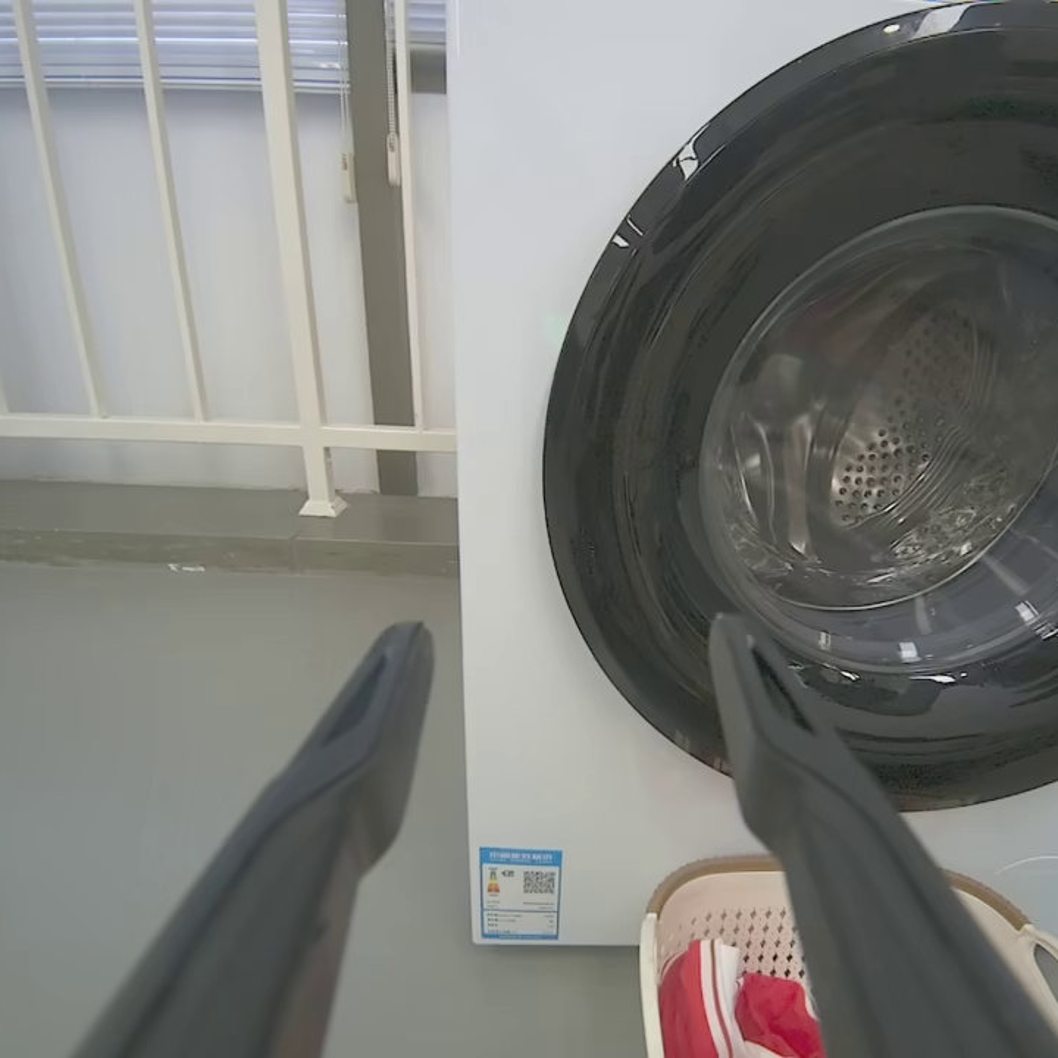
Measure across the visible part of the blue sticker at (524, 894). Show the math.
Physical size ≈ 6.2 cm
Edges: (479, 892), (558, 896)
Size in pixels = √((558 − 479)² + (896 − 892)²) = 79 px
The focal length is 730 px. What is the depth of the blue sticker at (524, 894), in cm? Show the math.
Depth = focal length × physical size ÷ size in pixels = 730 × 6.2 ÷ 79 = 57.3 cm
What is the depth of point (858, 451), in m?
0.476
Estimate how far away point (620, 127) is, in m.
0.360
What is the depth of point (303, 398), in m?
1.179
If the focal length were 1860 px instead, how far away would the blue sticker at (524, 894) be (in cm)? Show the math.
Depth = focal length × physical size ÷ size in pixels = 1860 × 6.2 ÷ 79 = 146.0 cm
